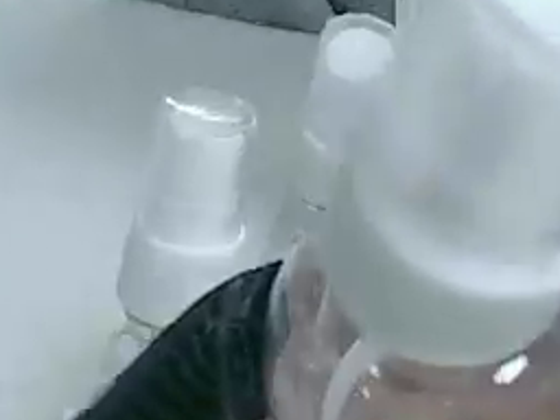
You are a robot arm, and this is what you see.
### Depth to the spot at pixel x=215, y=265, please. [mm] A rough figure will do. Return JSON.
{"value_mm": 193}

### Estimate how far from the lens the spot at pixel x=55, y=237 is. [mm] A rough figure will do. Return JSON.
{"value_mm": 443}

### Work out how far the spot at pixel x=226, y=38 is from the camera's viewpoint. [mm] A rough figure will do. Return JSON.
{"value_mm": 602}

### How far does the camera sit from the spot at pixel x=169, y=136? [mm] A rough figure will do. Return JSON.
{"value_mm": 182}

